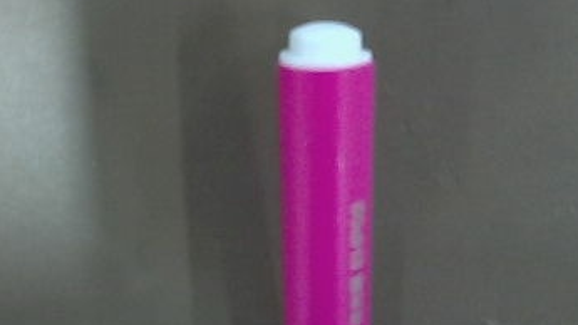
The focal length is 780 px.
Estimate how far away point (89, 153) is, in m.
0.141
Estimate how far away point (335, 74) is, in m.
0.126
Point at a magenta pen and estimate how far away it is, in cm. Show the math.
Pixel: (325, 62)
Edge pixels: (285, 284), (371, 284)
Size in pixels = 371 - 285 = 86 px
Real size ≈ 1.5 cm
Depth = focal length × real size / size in pixels = 780 × 1.5 / 86 = 13.6 cm
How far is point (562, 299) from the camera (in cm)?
15.3
